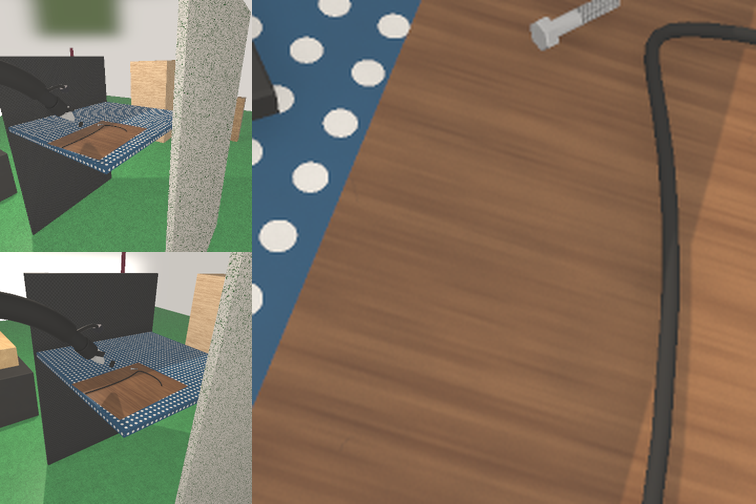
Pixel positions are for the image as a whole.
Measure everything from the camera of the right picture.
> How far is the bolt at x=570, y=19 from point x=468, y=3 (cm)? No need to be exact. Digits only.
4
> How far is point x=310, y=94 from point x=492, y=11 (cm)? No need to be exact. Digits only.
7
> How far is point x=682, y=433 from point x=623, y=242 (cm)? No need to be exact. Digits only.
6
